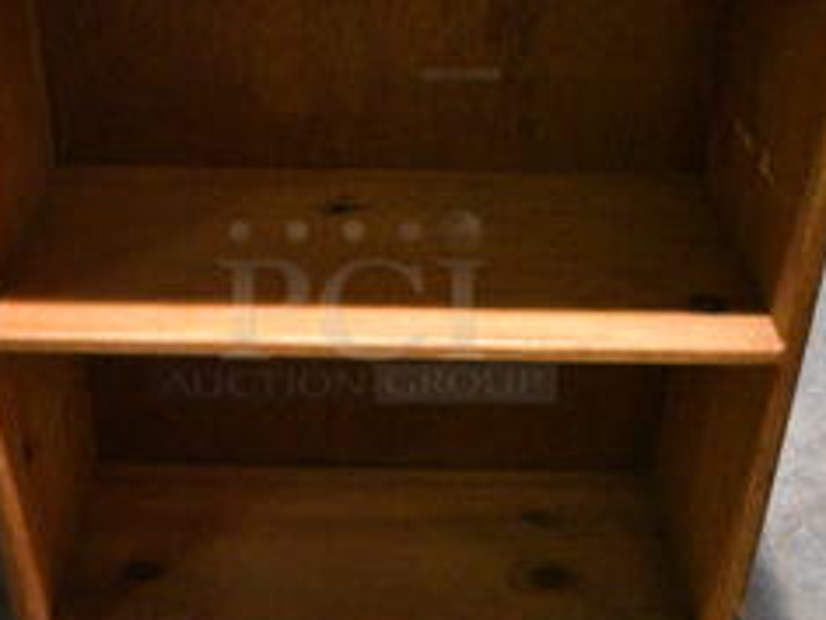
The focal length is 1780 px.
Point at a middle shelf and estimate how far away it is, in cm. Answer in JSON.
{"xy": [379, 264], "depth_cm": 131.2}
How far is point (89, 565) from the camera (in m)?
1.482
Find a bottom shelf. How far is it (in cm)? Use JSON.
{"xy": [376, 593], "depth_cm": 145.6}
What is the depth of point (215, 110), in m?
1.403
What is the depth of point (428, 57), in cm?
137.6
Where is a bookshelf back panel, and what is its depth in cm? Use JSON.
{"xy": [383, 50], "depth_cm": 137.5}
